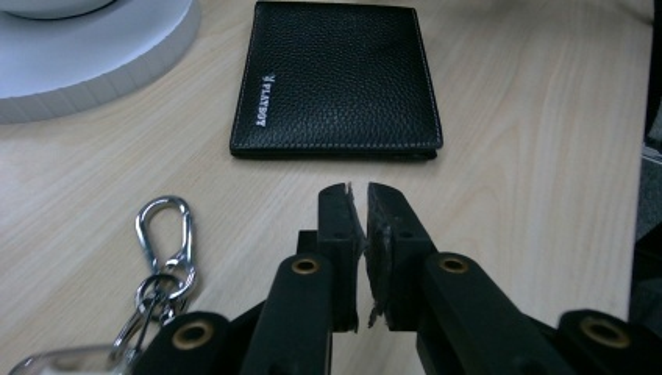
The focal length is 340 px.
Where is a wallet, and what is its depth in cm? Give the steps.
Position in the image: (336, 100)
Edge pixels: (242, 80), (430, 80)
Span in pixels = 430 - 242 = 188 px
True span ≈ 9.6 cm
Distance = focal length * true span / span in pixels = 340 * 9.6 / 188 = 17.4 cm
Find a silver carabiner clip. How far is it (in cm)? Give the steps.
Position in the image: (180, 264)
Edge pixels: (144, 252), (192, 245)
Span in pixels = sqrt((192 - 144)^2 + (252 - 245)^2) = 49 px
True span ≈ 1.8 cm
Distance = focal length * true span / span in pixels = 340 * 1.8 / 49 = 12.5 cm
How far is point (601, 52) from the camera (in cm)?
22.5
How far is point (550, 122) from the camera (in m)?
0.186
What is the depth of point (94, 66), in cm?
17.3
